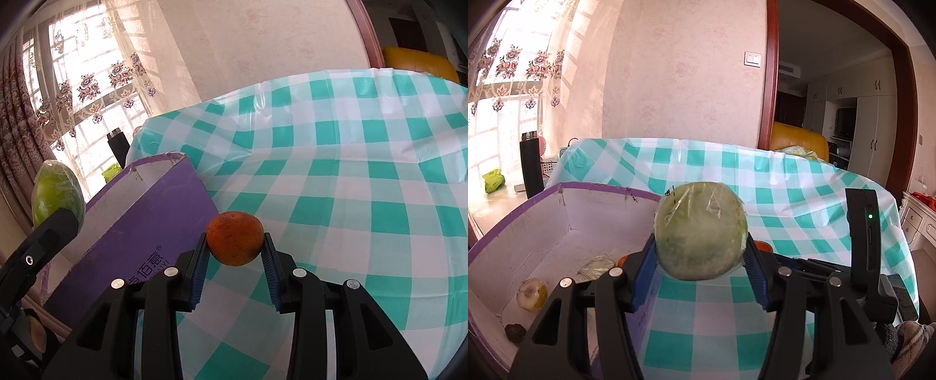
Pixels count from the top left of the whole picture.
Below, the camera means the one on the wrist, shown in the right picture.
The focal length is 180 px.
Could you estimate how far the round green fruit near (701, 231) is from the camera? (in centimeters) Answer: 9.8
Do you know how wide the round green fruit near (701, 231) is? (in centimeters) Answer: 5.7
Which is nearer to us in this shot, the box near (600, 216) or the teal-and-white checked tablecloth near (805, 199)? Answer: box
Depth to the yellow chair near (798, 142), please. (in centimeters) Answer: 140.2
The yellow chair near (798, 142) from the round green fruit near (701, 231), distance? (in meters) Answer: 1.638
